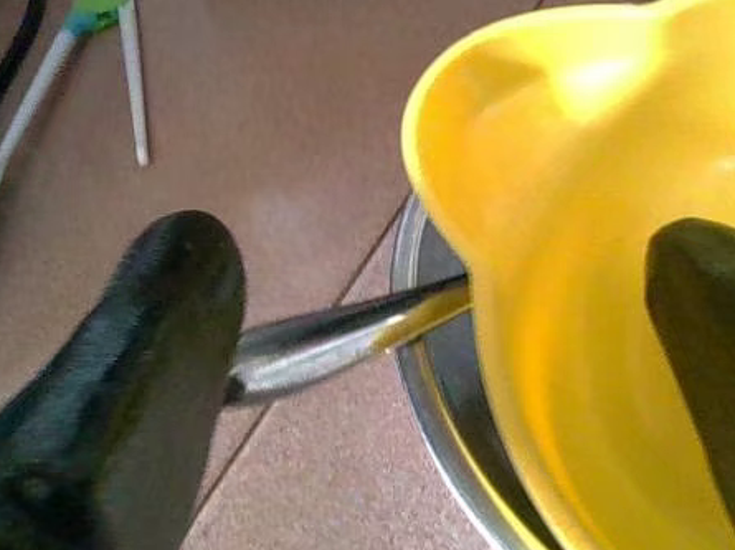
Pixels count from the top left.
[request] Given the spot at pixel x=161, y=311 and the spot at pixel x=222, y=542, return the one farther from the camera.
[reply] It would be the spot at pixel x=222, y=542.
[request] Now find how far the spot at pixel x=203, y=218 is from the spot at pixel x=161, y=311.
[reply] About 24 mm, straight-line.
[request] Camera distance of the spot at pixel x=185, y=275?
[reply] 85 mm, roughly.
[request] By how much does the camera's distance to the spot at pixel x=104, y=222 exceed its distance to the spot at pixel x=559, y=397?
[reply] 115 mm farther.
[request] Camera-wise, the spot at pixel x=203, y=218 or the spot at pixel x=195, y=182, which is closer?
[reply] Should be the spot at pixel x=203, y=218.
